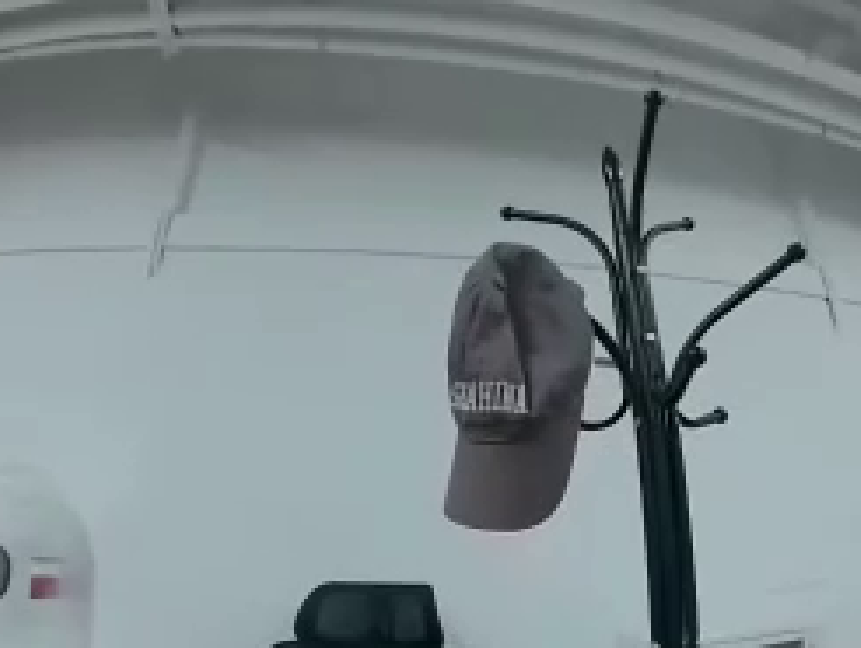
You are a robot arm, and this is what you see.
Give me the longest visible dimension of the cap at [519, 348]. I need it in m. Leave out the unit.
0.291

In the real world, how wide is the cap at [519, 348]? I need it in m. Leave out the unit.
0.128

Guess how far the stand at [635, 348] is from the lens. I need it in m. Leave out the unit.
0.626

